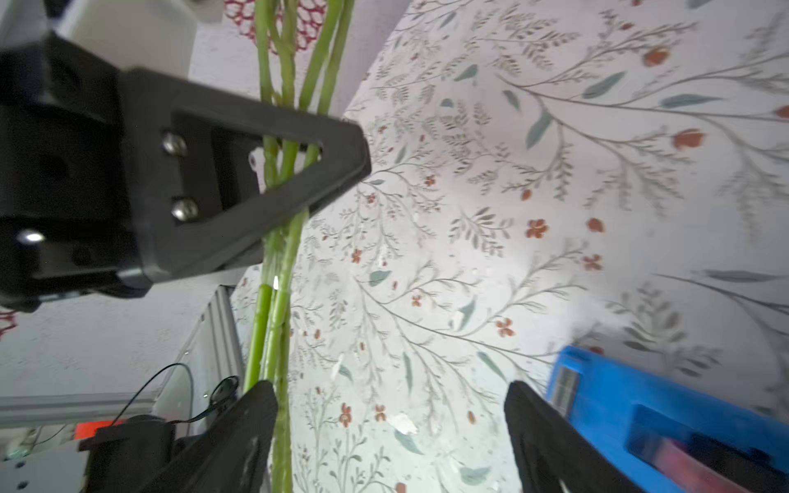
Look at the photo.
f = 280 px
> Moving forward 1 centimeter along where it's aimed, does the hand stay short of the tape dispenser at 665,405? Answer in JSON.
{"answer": true}
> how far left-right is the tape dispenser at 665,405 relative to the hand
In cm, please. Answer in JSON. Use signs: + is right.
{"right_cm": 13.0}
